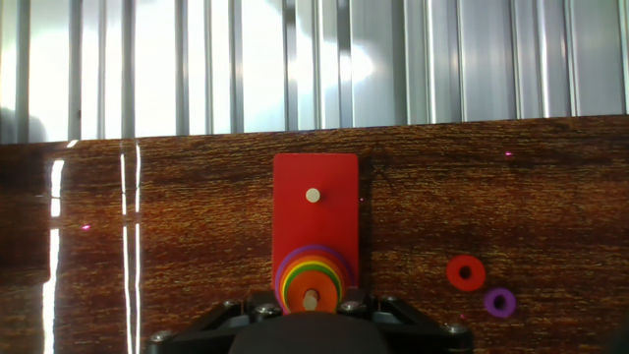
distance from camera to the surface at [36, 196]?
Around 32.3 centimeters
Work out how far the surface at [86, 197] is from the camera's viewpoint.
Around 32.2 centimeters
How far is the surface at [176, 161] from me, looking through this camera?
Around 32.2 centimeters
